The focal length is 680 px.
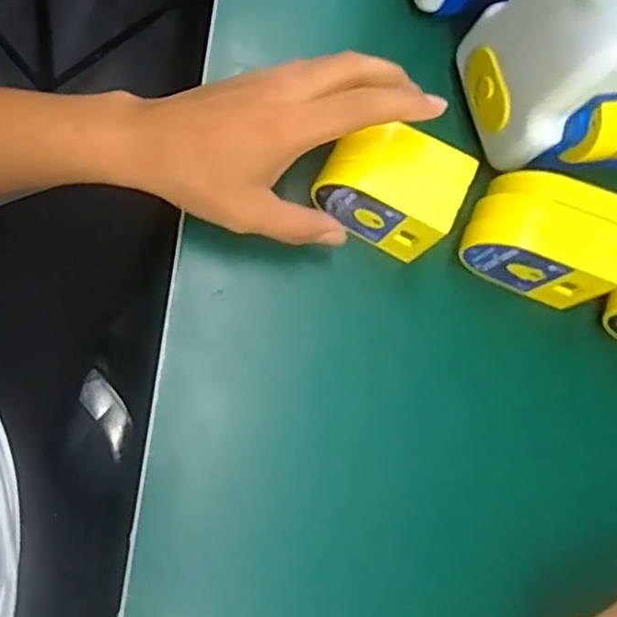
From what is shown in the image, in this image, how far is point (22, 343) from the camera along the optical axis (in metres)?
0.590

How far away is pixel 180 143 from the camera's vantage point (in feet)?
1.153

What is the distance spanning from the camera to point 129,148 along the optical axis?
35.2 centimetres

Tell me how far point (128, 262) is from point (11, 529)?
24.2 centimetres

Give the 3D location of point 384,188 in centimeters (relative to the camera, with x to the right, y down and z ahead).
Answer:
(3.9, -7.0, 38.8)

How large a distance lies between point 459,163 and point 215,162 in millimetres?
137

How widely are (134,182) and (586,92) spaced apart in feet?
0.789

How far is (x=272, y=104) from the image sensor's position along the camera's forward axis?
354 mm

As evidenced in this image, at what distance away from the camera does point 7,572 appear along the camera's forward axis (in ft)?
1.507

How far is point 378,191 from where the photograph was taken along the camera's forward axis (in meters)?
0.388

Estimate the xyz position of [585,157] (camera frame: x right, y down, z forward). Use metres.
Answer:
(0.148, -0.089, 0.411)

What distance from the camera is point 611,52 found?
13.82 inches

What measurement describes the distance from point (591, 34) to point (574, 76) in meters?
0.023

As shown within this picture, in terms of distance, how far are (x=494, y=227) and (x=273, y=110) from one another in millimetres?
143

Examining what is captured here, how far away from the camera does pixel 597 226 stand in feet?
1.340

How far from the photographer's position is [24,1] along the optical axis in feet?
3.604

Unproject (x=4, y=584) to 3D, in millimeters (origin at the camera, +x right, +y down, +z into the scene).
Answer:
(-205, 181, 455)
